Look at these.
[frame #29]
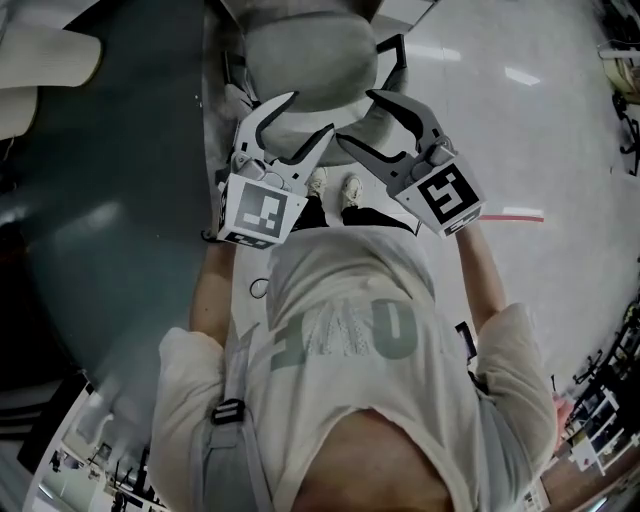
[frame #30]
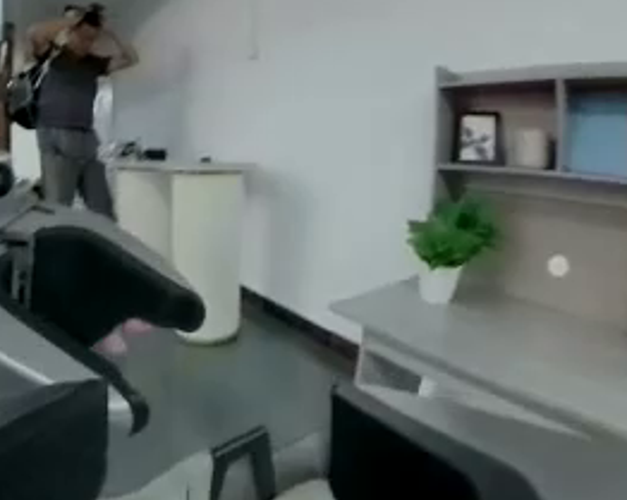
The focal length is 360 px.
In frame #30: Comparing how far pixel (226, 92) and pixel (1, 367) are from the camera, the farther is pixel (226, 92).
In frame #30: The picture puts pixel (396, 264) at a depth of 1.25 m.
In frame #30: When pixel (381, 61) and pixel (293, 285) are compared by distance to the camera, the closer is pixel (381, 61).
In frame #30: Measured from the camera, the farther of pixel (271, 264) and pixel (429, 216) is pixel (271, 264).
